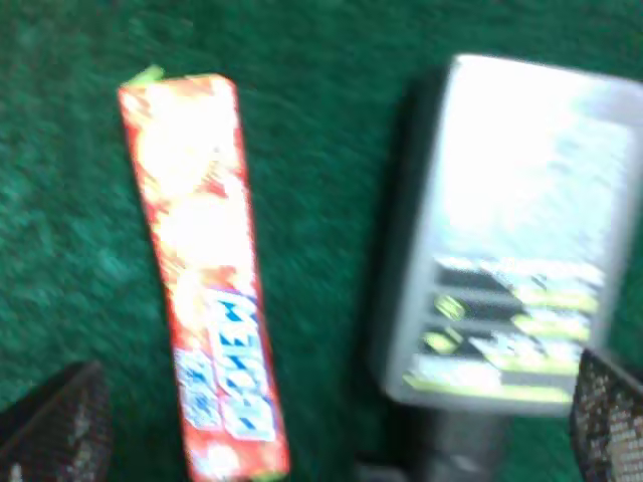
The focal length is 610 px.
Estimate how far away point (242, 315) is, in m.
0.180
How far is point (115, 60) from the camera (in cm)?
17.6
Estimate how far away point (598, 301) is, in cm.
17.1
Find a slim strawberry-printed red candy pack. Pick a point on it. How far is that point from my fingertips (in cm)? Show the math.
Where the fingertips would meet: pixel (336, 394), depth ≈ 12.0 cm
Slim strawberry-printed red candy pack: pixel (182, 121), depth ≈ 16.7 cm
Forward = object depth - fingertip depth = 16.7 - 12.0 = 4.7 cm
Right of the fingertips ≈ -4.1 cm
Down from the fingertips ≈ -6.3 cm
Distance = sqrt(forward^2 + right^2 + down^2) = sqrt(4.7^2 + (-4.1)^2 + (-6.3)^2) = 8.9 cm
